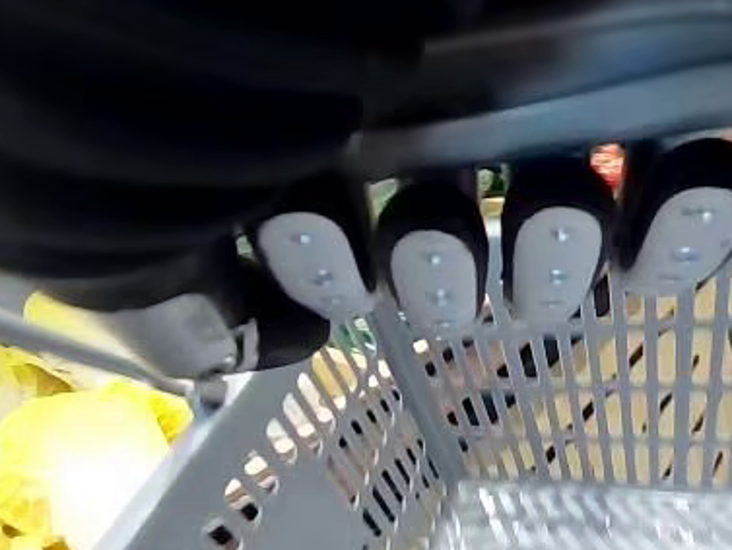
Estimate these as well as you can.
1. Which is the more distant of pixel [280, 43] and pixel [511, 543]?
pixel [511, 543]
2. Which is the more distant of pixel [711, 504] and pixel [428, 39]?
pixel [711, 504]
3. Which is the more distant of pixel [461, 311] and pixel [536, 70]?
pixel [461, 311]
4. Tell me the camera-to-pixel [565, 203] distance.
approx. 3.1 inches
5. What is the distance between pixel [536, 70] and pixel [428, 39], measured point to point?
approx. 0.5 inches
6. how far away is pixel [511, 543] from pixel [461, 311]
approx. 12.3 inches
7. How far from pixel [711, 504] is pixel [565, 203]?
approx. 13.2 inches
